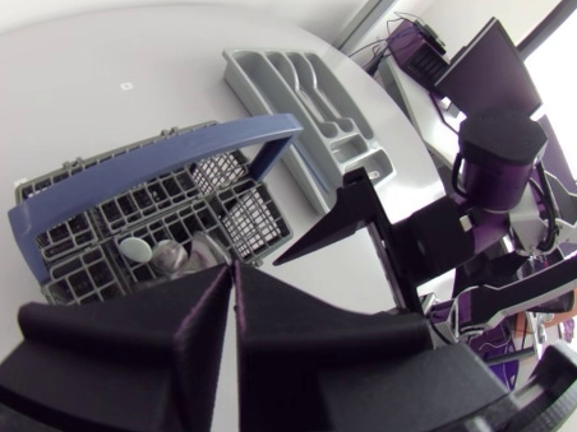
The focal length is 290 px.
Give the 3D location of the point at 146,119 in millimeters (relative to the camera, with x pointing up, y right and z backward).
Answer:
(144, -210, -376)

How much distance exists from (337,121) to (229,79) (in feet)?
0.813

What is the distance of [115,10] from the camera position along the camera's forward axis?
42.7 centimetres

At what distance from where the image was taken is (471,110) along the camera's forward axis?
1141 mm

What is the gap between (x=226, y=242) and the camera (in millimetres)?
244

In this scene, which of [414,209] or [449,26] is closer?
[414,209]

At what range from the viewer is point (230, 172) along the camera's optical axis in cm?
27.1

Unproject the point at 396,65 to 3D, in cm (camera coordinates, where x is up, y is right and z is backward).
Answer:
(69.4, 54.1, -118.0)

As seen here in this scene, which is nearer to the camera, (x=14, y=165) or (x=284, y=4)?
(x=14, y=165)

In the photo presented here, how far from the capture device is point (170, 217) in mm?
222

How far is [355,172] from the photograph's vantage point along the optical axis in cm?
23.7

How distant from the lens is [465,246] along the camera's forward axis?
146 millimetres

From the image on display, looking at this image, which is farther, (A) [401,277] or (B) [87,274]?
(A) [401,277]

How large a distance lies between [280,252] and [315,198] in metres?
0.103

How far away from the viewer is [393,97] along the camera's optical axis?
3.908 ft

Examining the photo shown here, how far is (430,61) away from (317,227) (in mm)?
1334

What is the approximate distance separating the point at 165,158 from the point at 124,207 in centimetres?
10.4
